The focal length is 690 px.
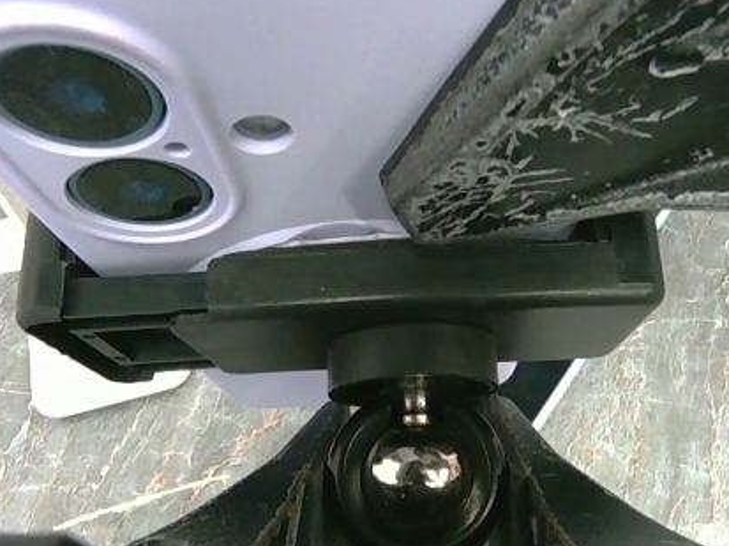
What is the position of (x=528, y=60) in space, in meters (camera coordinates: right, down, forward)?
(0.014, -0.018, 0.060)

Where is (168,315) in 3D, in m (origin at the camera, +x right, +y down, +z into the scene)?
(-0.028, 0.006, 0.101)

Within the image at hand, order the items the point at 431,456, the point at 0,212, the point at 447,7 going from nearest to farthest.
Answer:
the point at 447,7 → the point at 431,456 → the point at 0,212

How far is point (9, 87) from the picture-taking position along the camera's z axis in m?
0.070

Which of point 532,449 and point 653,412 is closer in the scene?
point 532,449

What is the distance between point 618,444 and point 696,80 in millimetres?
234

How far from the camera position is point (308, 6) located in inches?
2.49

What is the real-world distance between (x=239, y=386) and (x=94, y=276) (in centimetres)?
5.2

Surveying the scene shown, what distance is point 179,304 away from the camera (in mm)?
100

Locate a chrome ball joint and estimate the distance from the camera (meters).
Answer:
[415,477], 0.097 meters

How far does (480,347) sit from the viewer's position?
0.329 ft

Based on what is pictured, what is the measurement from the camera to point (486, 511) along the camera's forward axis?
84 millimetres

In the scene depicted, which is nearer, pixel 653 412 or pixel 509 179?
pixel 509 179

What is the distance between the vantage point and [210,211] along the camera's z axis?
0.088 m

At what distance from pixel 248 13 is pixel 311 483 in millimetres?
62

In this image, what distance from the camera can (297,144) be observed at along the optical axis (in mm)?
79

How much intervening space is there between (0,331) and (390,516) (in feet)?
0.937

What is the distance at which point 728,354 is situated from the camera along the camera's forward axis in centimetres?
28.1
